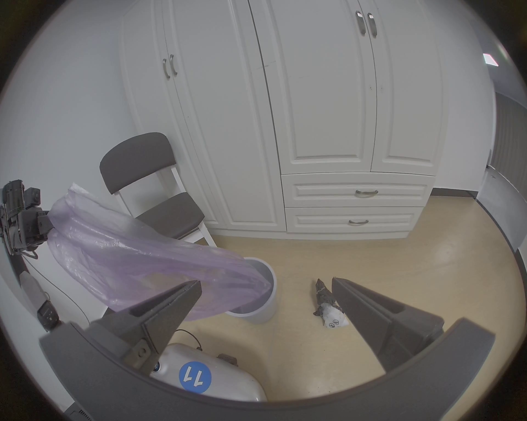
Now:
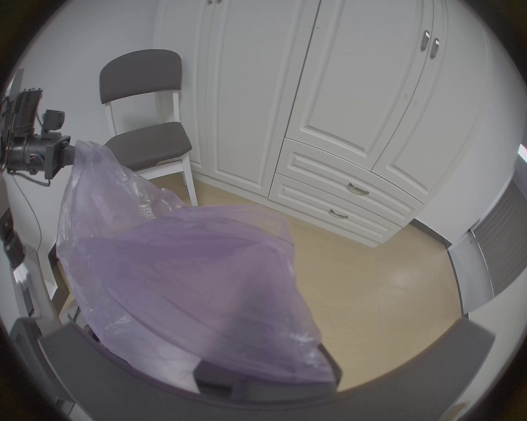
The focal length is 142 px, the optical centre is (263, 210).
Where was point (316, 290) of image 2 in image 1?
hidden
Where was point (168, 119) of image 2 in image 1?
[175, 191]
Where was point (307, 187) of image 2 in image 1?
[318, 209]
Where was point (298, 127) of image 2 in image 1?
[289, 162]
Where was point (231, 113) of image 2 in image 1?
[227, 171]
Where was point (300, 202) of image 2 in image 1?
[318, 225]
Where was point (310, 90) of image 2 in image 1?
[285, 126]
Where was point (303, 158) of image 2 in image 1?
[304, 186]
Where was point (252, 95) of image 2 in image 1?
[239, 149]
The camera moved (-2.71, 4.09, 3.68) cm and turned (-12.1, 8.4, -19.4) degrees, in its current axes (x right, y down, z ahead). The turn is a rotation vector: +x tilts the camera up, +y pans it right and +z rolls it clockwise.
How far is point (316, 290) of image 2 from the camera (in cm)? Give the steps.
In image 1: hidden, so can't triangulate
Estimated depth ≈ 59.2 cm
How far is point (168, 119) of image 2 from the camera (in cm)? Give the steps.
In image 1: (175, 191)
Lens distortion: too large to triangulate
Estimated depth ≈ 64.5 cm
